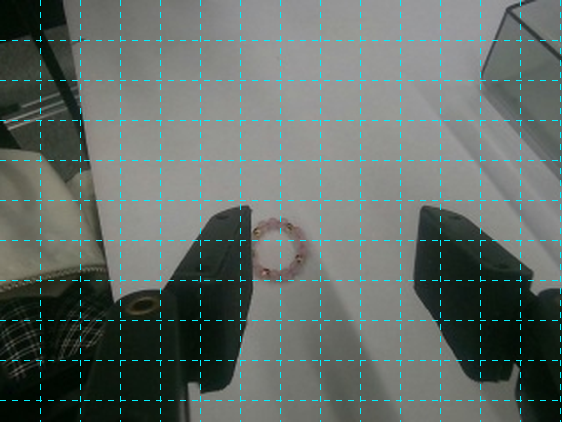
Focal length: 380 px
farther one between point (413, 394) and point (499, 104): Point (499, 104).
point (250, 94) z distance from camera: 202 mm.
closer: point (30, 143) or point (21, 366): Point (21, 366).
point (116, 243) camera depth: 169 mm.
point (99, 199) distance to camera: 181 mm.
